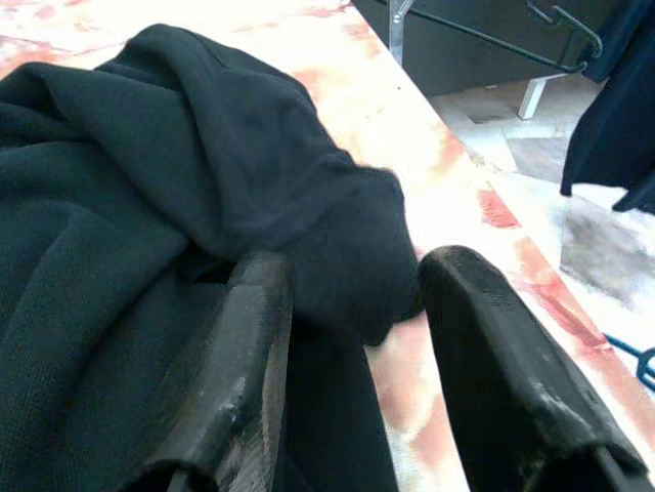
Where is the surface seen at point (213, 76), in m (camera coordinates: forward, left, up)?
(0.131, 0.038, 0.054)

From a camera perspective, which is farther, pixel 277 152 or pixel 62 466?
pixel 277 152

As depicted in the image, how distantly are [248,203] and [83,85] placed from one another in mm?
54

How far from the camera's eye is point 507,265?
178 mm

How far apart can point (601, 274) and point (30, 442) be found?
3.684 feet

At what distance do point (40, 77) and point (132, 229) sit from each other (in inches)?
1.94

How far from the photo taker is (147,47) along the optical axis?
0.418 feet

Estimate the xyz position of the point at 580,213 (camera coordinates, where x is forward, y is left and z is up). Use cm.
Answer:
(108.8, -65.4, 8.4)

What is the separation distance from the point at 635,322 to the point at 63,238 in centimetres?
108.4

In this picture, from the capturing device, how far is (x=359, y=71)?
30.5 cm

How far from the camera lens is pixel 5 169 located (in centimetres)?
10.4

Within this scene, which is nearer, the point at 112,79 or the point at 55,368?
the point at 55,368

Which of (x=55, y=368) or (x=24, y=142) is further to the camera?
(x=24, y=142)

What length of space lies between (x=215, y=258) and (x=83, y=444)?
1.99 inches

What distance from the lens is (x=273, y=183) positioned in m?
0.12

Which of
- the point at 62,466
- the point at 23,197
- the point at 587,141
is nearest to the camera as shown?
the point at 62,466

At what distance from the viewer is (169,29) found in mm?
134

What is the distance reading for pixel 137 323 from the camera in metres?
0.10

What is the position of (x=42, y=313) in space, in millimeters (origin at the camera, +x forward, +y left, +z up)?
(82, 57, -13)

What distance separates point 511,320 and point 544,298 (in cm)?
12.2

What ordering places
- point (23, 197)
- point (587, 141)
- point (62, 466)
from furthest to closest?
point (587, 141)
point (23, 197)
point (62, 466)

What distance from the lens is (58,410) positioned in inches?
3.03

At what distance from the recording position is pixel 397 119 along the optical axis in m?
0.26
